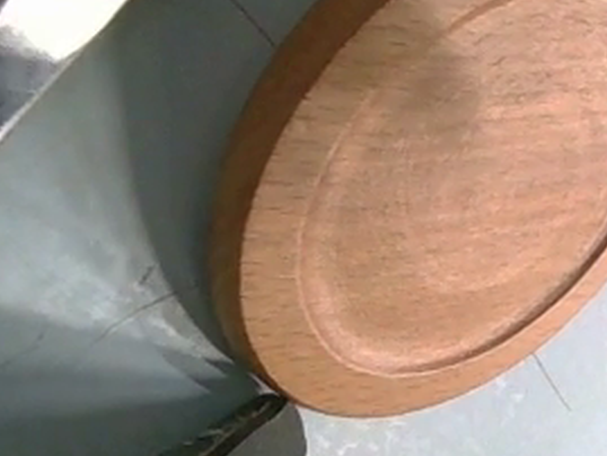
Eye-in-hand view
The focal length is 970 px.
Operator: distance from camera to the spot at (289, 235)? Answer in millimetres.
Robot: 128 mm
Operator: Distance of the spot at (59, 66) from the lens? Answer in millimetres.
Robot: 103 mm
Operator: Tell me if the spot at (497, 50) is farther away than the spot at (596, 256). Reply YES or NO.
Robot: NO
